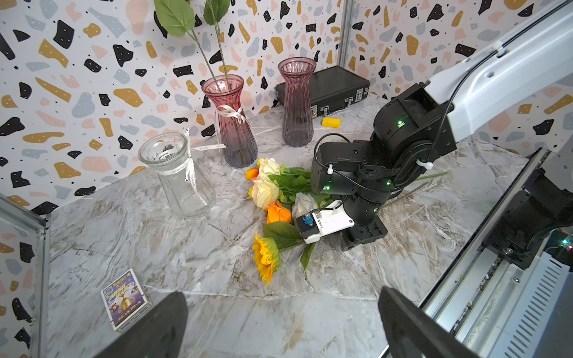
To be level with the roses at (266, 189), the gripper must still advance thirty-three centimetres.
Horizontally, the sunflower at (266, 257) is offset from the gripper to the left.
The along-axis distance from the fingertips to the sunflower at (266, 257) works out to twenty centimetres.
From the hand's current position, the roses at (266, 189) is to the left.
